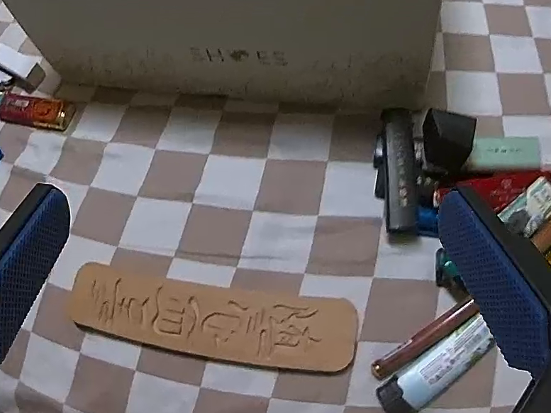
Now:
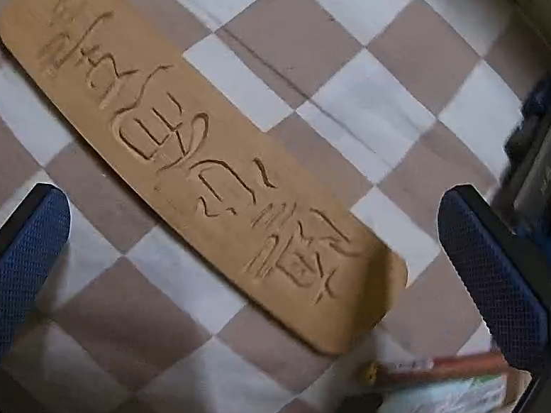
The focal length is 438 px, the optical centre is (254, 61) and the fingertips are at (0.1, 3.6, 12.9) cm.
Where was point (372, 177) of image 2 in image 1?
[300, 270]
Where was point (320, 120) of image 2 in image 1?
[253, 263]
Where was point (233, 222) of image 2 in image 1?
[237, 336]
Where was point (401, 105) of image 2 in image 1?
[293, 224]
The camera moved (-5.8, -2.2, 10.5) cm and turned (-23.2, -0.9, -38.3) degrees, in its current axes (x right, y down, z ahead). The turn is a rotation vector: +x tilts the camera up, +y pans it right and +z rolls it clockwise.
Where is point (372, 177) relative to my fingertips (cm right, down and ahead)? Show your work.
Match in image 1: (300, 270)
Lens distortion: too large to triangulate
Depth by eye ≈ 14.2 cm
Right of the camera ≈ 4.0 cm
Down from the camera ≈ 4.0 cm
From the fingertips = (right, down, depth) - fingertips = (4.0, 4.0, 14.2) - (0.1, 3.6, 12.9) = (3.9, 0.4, 1.3) cm
Between the fingers? maybe
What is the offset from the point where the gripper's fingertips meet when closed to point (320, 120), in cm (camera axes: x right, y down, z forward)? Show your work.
Match in image 1: (253, 263)
Lens distortion: too large to triangulate
Depth by eye ≈ 14.6 cm
Right of the camera = (x - centre x) * depth / focal length = (320 - 254) * 14.6 / 438 = 2.2 cm
Down from the camera = (y - centre y) * depth / focal length = (120 - 61) * 14.6 / 438 = 2.0 cm
From the fingertips = (right, down, depth) - fingertips = (2.2, 2.0, 14.6) - (0.1, 3.6, 12.9) = (2.1, -1.6, 1.7) cm
Between the fingers? no
